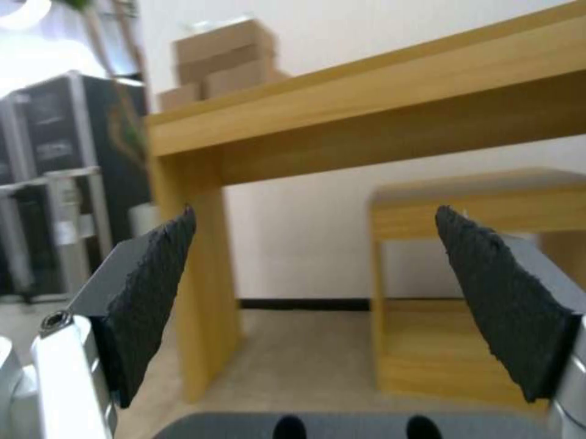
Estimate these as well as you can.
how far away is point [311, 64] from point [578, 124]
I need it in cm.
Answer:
95.3 cm
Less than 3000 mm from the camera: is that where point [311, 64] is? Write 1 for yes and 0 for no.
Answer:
1
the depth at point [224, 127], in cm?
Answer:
82.1 cm
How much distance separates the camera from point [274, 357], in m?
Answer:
1.189 m
